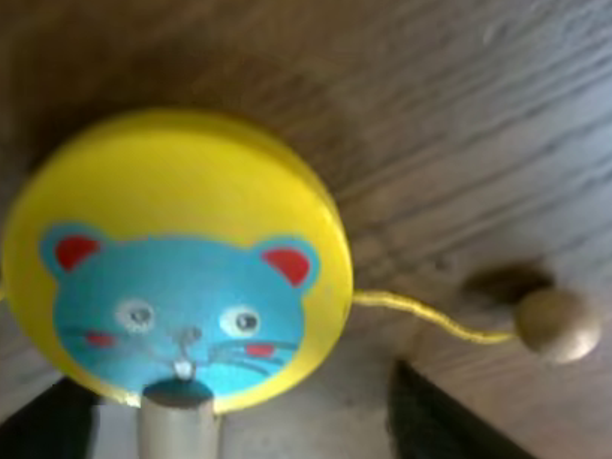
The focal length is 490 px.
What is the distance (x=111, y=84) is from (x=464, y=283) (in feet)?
0.210

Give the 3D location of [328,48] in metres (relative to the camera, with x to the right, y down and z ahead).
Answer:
(0.003, -0.023, 0.061)

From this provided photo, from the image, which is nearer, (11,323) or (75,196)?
(75,196)

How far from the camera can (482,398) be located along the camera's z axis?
0.344 feet

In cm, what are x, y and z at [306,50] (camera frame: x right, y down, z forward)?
(0.0, -2.2, 6.1)

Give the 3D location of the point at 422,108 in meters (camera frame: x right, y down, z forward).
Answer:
(0.015, -0.016, 0.067)

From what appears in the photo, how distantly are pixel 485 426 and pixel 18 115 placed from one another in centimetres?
7.8

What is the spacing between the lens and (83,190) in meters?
0.057

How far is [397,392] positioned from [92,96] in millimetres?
73

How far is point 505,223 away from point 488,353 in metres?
0.030

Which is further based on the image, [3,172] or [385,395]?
[385,395]

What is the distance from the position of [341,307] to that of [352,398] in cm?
3.7

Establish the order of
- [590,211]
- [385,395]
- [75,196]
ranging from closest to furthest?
[75,196] → [590,211] → [385,395]

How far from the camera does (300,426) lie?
10.6 cm

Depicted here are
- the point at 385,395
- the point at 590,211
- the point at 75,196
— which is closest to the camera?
the point at 75,196

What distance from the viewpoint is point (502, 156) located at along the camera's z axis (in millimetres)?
72

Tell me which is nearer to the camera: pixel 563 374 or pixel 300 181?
pixel 300 181

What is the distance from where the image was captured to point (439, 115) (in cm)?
6.8

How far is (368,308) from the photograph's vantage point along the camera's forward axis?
8.7cm

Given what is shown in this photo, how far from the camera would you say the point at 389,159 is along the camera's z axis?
71 mm

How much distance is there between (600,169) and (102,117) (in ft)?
0.232

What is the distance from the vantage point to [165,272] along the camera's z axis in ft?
0.212

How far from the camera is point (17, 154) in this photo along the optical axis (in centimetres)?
6.4
